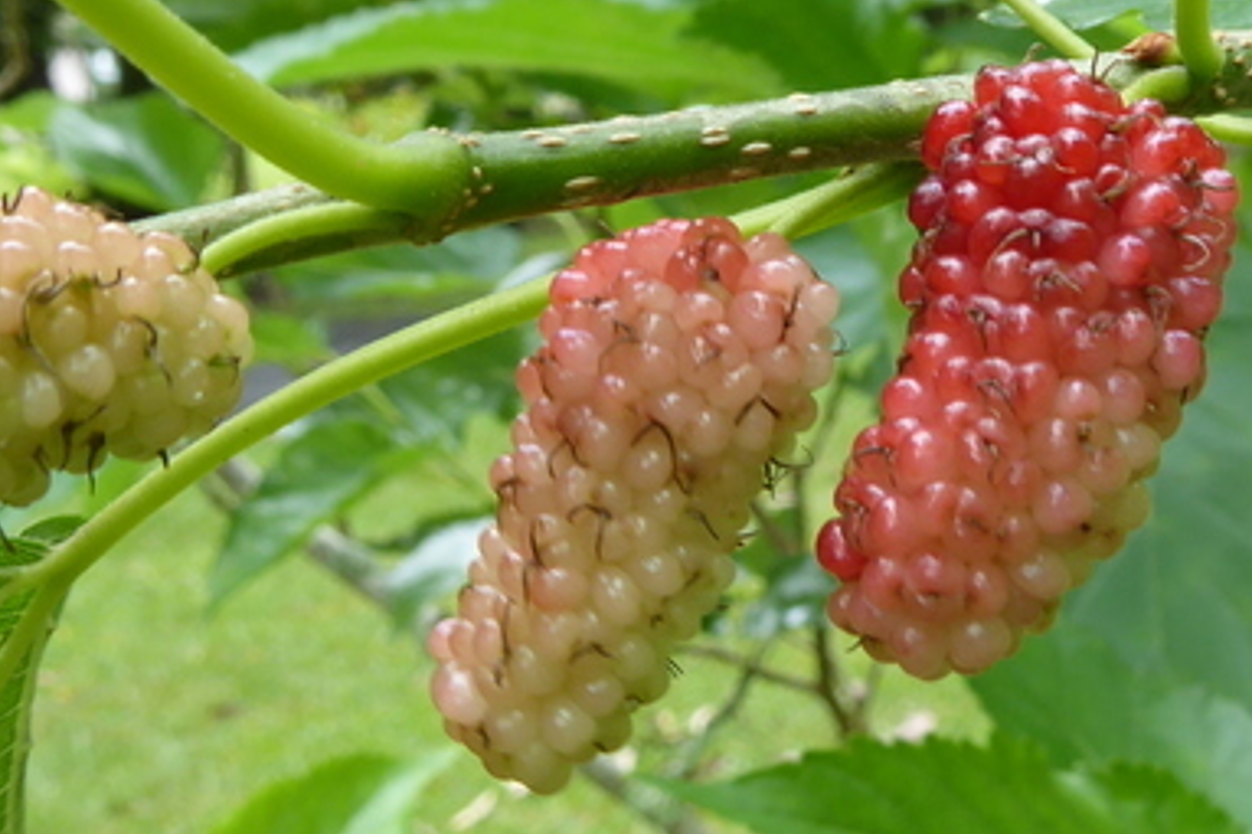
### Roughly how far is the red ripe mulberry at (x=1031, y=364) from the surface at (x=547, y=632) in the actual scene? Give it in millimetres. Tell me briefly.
Approximately 27 mm.

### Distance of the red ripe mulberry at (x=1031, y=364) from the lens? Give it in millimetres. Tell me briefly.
Somewhere near 94 mm.

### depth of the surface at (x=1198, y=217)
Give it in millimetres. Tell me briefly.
Roughly 96 mm.

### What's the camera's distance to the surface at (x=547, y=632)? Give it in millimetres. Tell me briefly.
Depth: 98 mm.

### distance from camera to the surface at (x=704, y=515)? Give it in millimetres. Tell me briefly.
Somewhere near 98 mm.

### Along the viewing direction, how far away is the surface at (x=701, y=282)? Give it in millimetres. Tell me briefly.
That's 97 mm.

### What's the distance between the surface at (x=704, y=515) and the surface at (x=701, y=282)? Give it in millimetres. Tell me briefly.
The distance is about 12 mm.

